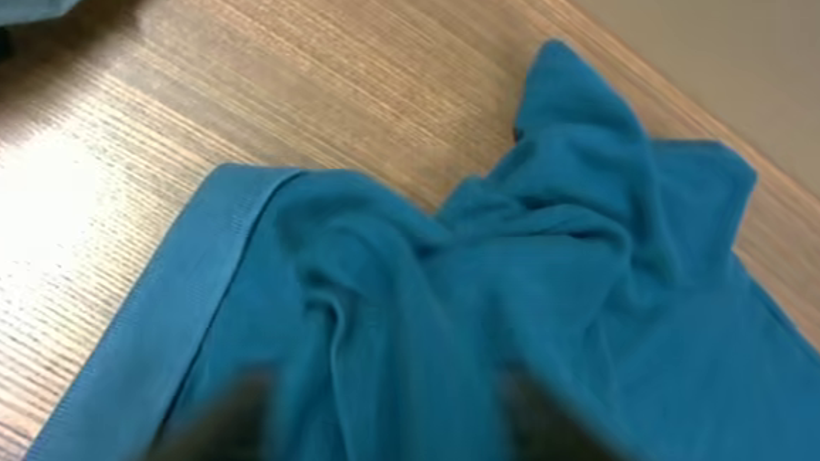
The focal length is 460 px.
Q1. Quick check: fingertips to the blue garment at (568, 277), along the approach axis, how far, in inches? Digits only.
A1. 4.0

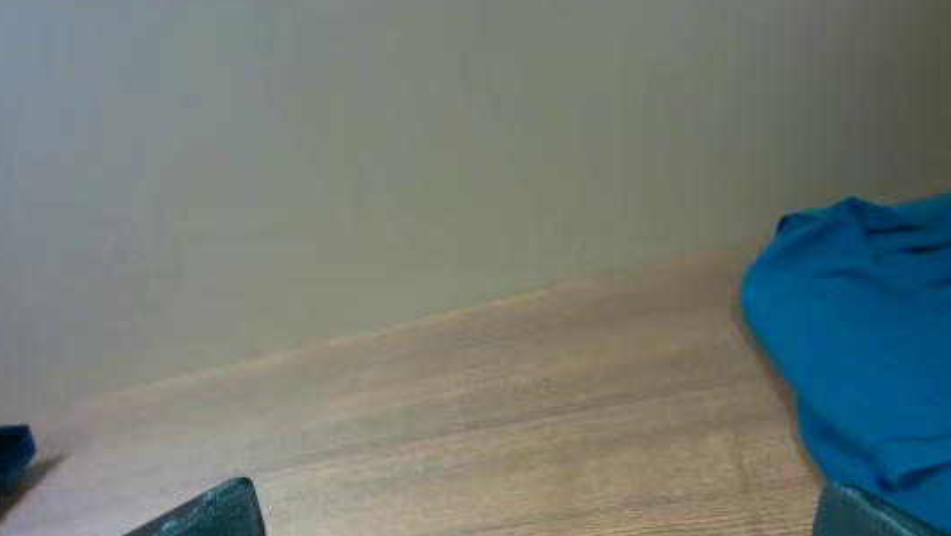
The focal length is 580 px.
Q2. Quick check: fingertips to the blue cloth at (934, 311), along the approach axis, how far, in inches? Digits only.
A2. 10.4

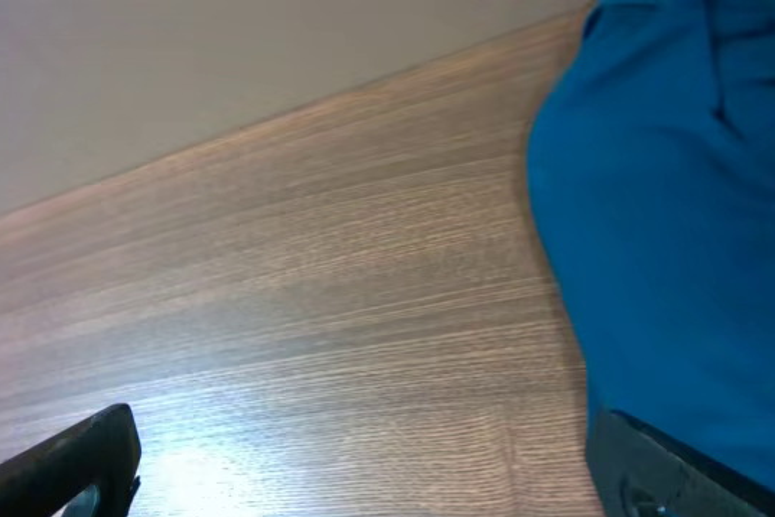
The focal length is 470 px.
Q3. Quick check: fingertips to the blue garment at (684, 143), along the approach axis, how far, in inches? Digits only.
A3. 7.6

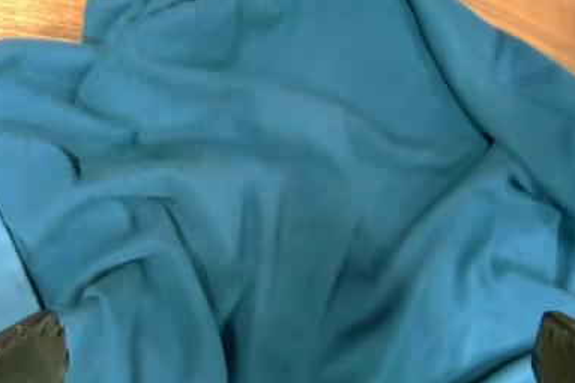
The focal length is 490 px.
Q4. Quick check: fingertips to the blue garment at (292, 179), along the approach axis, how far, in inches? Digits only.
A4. 8.2

